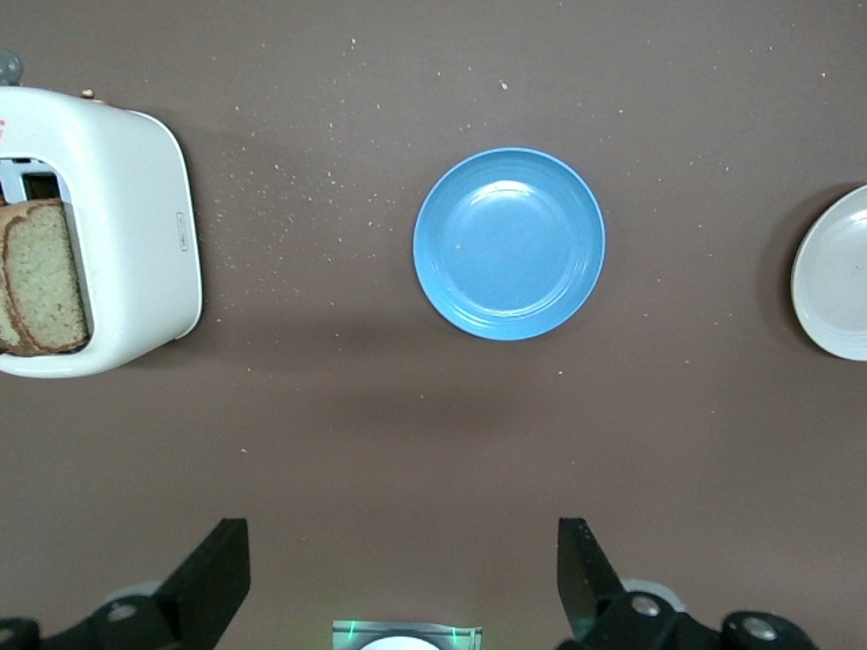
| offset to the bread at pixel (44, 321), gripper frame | 27.0 centimeters left, 5.1 centimeters up and 20.8 centimeters forward |
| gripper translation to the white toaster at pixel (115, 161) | 24.5 centimeters left, 17.3 centimeters up and 26.2 centimeters forward |
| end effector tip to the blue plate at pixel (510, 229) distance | 43.2 centimeters |
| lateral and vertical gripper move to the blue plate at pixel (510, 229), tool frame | 8.5 centimeters right and 13.4 centimeters up |
